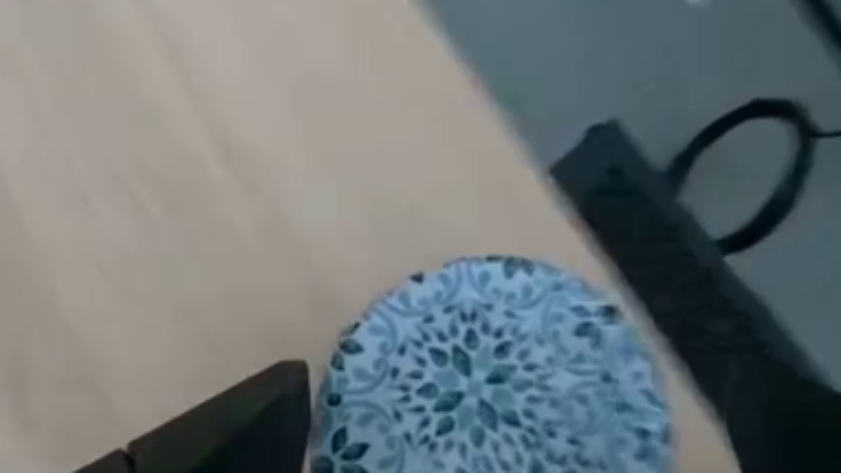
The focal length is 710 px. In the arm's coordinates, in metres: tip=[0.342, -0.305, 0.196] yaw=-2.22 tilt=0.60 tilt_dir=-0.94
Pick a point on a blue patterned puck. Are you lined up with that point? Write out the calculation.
Blue patterned puck: at (494, 443)
Going straight down, the gripper lands at: (516, 389)
Gap right in the picture: about -0.005 m
Gap up in the picture: about -0.009 m
Picture right, in the arm's axes = (cos(yaw), sin(yaw)) = (cos(-2.22), sin(-2.22)) = (-0.605, -0.797)
Picture up, in the arm's axes = (-sin(yaw), cos(yaw)) = (0.797, -0.605)
Move = gap right * picture right + gap up * picture up = -0.005 * (-0.605, -0.797) + (-0.009) * (0.797, -0.605) = (-0.004, 0.009) m
Target = tip + move = (0.342, -0.305) + (-0.004, 0.009) = (0.338, -0.296) m
Distance to move = sqrt((-0.004)^2 + 0.009^2) = 0.010 m
Lined up (within 0.02 m)? 0.010 < 0.02, so yes
